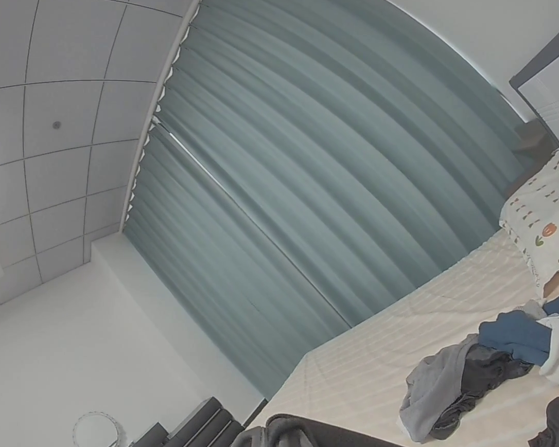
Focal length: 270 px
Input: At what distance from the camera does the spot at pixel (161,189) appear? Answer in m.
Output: Approx. 2.61 m.
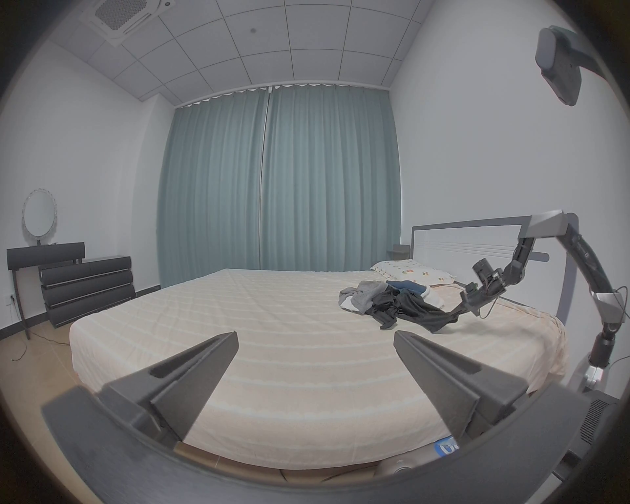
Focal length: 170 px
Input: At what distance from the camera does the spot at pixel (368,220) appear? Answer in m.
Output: Approx. 1.95 m.
